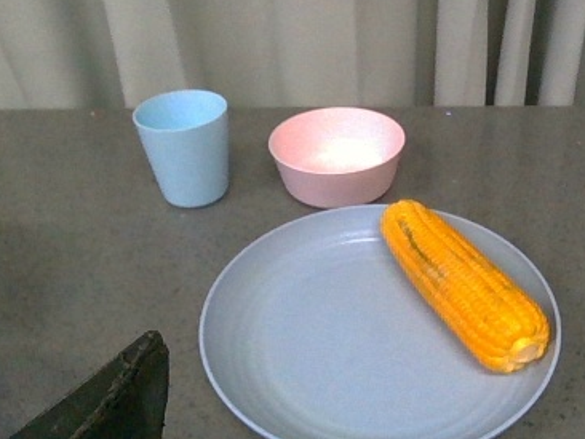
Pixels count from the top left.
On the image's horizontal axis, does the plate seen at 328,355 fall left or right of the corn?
left
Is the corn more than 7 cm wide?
No.
